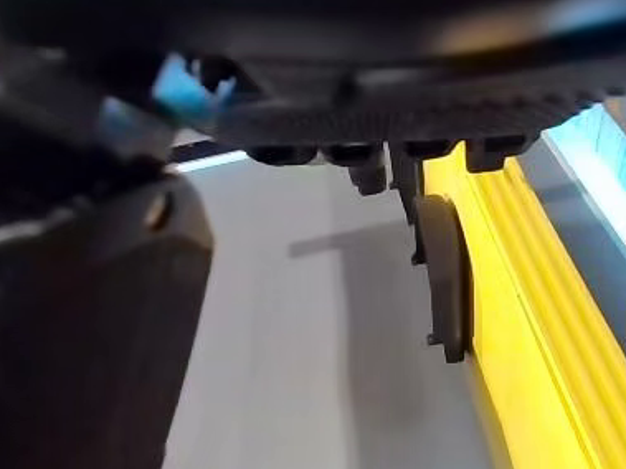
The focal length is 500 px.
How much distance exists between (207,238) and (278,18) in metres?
0.03

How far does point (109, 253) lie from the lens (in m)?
0.06

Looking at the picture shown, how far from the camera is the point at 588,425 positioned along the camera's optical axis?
0.28m

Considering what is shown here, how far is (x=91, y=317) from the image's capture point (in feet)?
0.18

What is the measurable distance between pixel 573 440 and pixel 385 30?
313 mm

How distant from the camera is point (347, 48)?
5.4cm

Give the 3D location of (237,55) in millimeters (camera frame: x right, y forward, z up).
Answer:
(-8, 56, 19)

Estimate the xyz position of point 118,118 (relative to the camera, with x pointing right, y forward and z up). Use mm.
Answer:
(-24, 63, 14)

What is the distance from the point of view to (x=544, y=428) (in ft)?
1.14

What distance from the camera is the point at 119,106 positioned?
0.209 feet

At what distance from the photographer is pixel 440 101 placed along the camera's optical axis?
0.06 metres

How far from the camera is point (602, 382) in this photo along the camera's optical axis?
0.945 feet

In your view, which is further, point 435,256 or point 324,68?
point 435,256

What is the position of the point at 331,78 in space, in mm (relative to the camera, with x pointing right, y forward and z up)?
(2, 60, 18)

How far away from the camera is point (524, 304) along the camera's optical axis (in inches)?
13.29

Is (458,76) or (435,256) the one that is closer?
(458,76)

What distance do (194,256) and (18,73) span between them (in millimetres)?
29

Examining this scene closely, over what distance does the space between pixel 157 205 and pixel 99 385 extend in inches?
0.85

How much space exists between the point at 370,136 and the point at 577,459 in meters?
0.30
